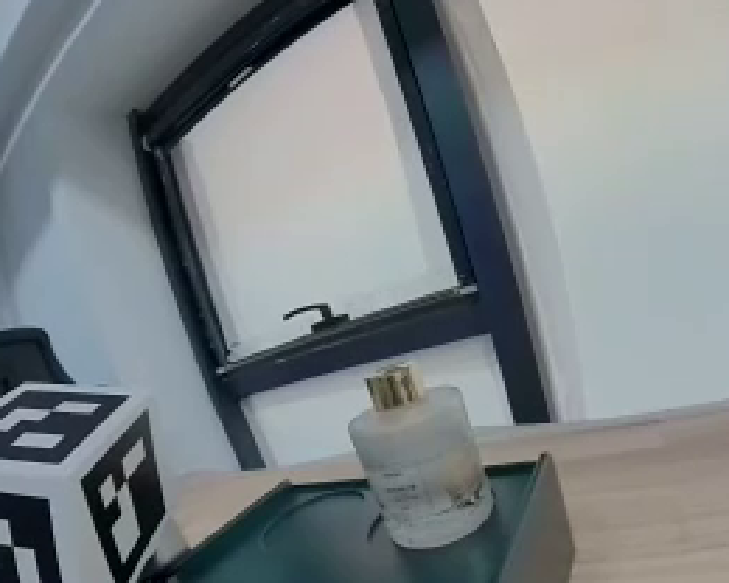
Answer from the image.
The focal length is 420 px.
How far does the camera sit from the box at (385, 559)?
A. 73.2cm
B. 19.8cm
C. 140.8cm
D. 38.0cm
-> B
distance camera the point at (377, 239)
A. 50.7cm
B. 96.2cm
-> B
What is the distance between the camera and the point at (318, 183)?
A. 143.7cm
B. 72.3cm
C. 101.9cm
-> C
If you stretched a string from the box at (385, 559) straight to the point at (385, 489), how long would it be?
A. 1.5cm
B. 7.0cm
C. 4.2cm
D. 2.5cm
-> C
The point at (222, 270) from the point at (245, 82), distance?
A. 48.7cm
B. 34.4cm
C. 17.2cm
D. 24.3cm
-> A
